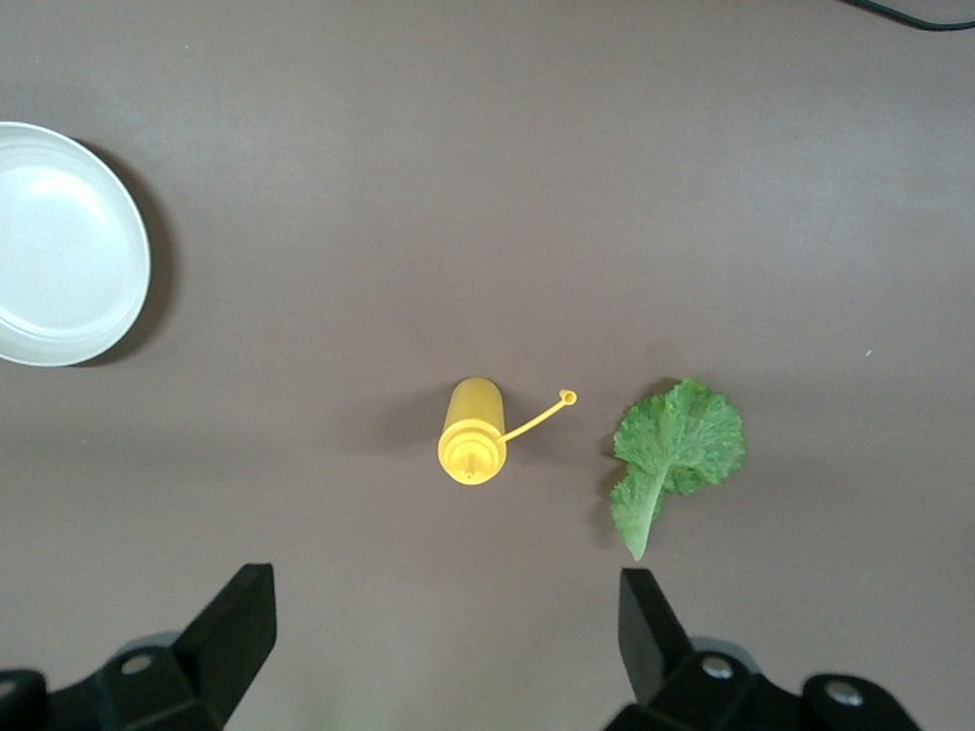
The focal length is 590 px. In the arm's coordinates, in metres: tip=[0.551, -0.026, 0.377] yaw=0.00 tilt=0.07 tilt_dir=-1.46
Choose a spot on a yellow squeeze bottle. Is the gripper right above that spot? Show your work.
Yellow squeeze bottle: pixel (471, 433)
Going straight down, the gripper lands at: (471, 356)
Offset right in the image ≈ 0.001 m
Offset up in the image ≈ -0.028 m
Image right, in the arm's axes = (cos(yaw), sin(yaw)) = (cos(0.00), sin(0.00)) = (1.000, 0.000)
Image up, in the arm's axes = (-sin(yaw), cos(yaw)) = (0.000, 1.000)
Move = offset right × image right + offset up × image up = 0.001 × (1.000, 0.000) + (-0.028) × (0.000, 1.000) = (0.001, -0.028) m
Goal = tip + move = (0.551, -0.026) + (0.001, -0.028) = (0.552, -0.054) m
Distance to move = √(0.001² + (-0.028)²) = 0.028 m
Lined up (within 0.02 m)? 0.028 ≥ 0.02, so no
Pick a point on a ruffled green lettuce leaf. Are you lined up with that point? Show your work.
Ruffled green lettuce leaf: pixel (678, 445)
Going straight down, the gripper lands at: (471, 356)
Offset right in the image ≈ 0.187 m
Offset up in the image ≈ -0.081 m
Image right, in the arm's axes = (cos(yaw), sin(yaw)) = (cos(0.00), sin(0.00)) = (1.000, 0.000)
Image up, in the arm's axes = (-sin(yaw), cos(yaw)) = (0.000, 1.000)
Move = offset right × image right + offset up × image up = 0.187 × (1.000, 0.000) + (-0.081) × (0.000, 1.000) = (0.187, -0.081) m
Goal = tip + move = (0.551, -0.026) + (0.187, -0.081) = (0.738, -0.107) m
Distance to move = √(0.187² + (-0.081)²) = 0.204 m
Lined up (within 0.02 m)? 0.204 ≥ 0.02, so no
